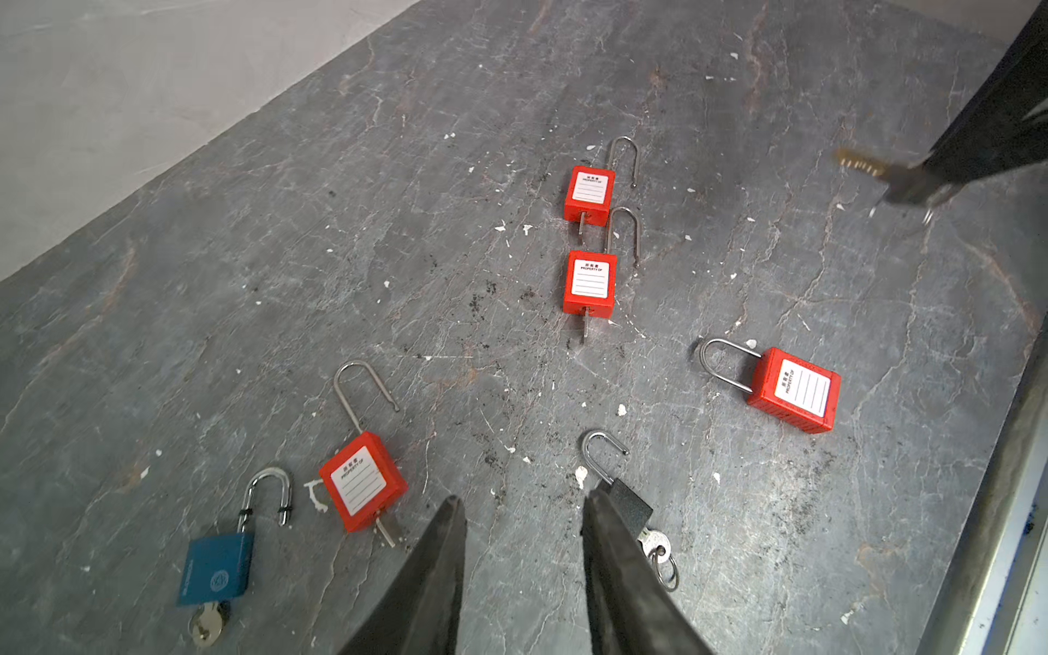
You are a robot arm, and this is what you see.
To increase the gap between the lock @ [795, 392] and the red padlock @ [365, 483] by moving only the lock, do I sweep it right or left in the image?
=> Right
If you cropped inward from the left edge of this photo, which would be cut off first, the lock or the red padlock?
=> The red padlock
Someone directly behind the camera, looking where it looks, wants to face the shackle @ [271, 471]. Should they turn left or right?
=> Left
To centre the shackle in the frame, would a left or right pan of the camera help?
=> Left
